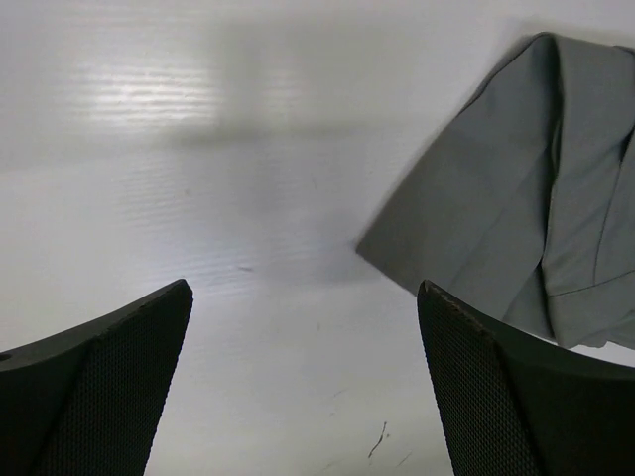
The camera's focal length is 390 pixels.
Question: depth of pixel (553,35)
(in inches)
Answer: 8.4 inches

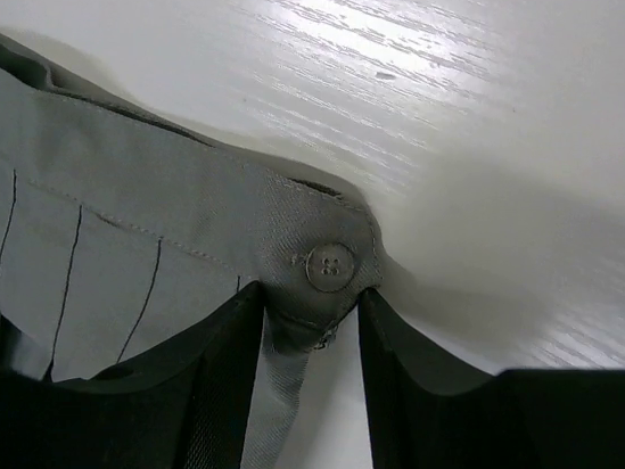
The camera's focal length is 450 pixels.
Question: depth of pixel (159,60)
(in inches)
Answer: 6.3 inches

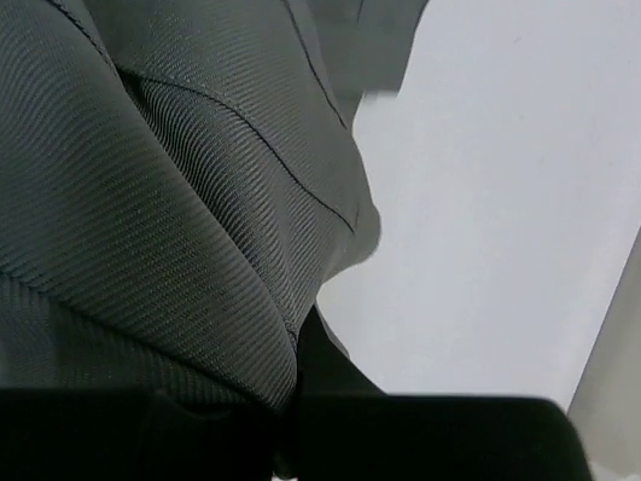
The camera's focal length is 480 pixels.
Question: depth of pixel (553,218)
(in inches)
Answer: 19.4 inches

